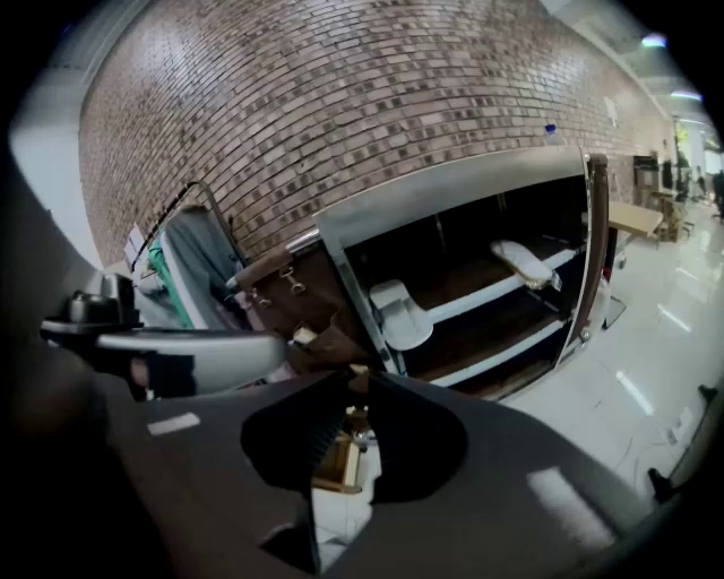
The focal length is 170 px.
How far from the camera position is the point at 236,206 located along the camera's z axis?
0.713 meters

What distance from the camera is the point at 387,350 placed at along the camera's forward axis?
0.403m

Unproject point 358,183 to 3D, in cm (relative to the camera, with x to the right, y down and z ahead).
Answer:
(-1.9, -46.7, 69.4)

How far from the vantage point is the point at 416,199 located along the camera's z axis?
267 millimetres

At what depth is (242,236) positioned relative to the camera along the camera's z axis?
783 millimetres

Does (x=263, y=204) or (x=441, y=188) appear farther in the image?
(x=263, y=204)

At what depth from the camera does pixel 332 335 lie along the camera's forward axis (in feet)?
1.180

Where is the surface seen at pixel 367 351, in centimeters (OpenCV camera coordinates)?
(1.3, 16.7, 43.5)

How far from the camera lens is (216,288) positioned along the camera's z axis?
506mm

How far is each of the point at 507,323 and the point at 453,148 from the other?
81.5 centimetres

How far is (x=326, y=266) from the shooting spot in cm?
34.8

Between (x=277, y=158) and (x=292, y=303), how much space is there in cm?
71.7

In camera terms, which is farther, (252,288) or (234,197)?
(234,197)

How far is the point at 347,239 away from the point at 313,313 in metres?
0.199

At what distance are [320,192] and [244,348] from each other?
79.0cm

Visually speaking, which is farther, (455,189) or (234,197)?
(234,197)

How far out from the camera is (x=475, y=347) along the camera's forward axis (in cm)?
55.3
